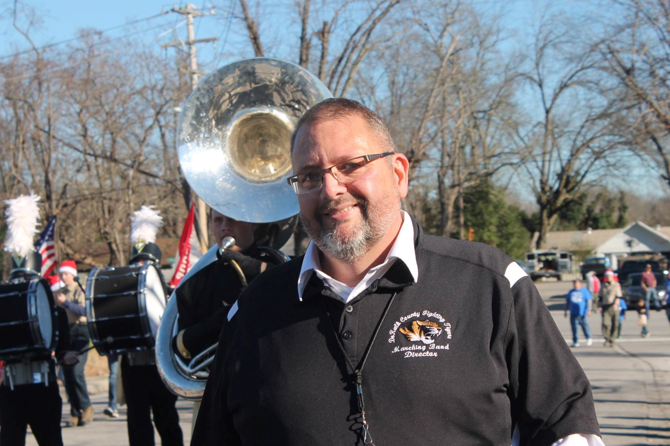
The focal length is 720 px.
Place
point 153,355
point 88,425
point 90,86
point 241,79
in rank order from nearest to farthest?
point 241,79 < point 153,355 < point 88,425 < point 90,86

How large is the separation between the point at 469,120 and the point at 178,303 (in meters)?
25.5

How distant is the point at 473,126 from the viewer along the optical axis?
3009 cm

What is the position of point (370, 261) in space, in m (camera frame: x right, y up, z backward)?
(0.10, -0.11, -2.06)

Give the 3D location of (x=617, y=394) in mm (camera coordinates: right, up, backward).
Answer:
(3396, -2057, -8641)

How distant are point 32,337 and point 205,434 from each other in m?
3.58

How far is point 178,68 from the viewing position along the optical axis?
74.2 ft

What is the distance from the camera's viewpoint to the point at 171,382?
158 inches

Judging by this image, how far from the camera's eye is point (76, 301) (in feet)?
29.2

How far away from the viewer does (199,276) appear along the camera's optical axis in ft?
13.6

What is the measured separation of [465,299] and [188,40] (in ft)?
70.8

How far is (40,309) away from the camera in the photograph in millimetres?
5277

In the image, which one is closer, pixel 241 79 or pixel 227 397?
pixel 227 397

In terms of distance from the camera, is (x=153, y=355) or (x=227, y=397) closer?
(x=227, y=397)

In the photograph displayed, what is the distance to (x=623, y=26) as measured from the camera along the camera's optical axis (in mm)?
8930

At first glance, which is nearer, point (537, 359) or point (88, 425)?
point (537, 359)

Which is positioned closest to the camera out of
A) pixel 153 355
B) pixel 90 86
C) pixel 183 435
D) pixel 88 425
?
pixel 153 355

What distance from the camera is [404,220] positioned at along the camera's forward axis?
7.05 ft

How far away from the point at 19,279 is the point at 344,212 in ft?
14.7

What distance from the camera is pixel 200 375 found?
3.99 m

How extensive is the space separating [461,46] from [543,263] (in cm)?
2594

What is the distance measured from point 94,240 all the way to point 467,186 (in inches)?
690

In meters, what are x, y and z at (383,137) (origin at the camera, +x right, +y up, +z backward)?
(0.14, 0.24, -2.06)
